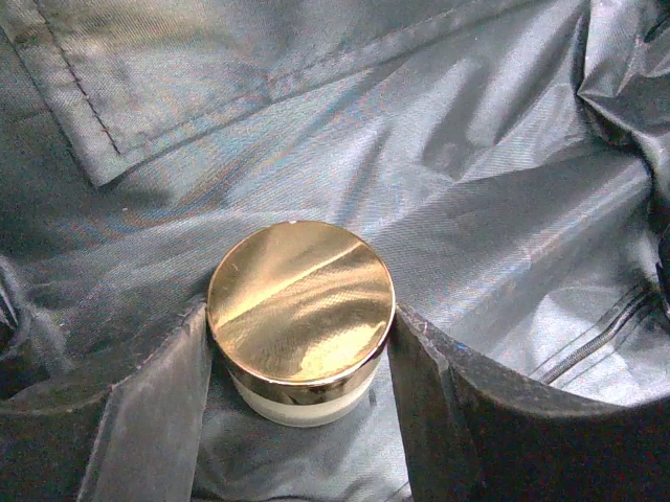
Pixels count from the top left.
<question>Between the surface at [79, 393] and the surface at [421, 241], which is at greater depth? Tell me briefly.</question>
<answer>It's the surface at [421, 241].</answer>
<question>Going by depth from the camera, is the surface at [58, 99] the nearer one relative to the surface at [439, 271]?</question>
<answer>yes</answer>
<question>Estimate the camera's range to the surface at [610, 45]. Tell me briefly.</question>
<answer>Roughly 0.247 m.</answer>
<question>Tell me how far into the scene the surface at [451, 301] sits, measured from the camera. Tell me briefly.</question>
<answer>Its depth is about 0.194 m.</answer>
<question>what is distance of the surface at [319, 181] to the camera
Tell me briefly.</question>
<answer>About 0.189 m from the camera.</answer>
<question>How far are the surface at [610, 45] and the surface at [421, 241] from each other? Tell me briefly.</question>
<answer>They're about 0.157 m apart.</answer>
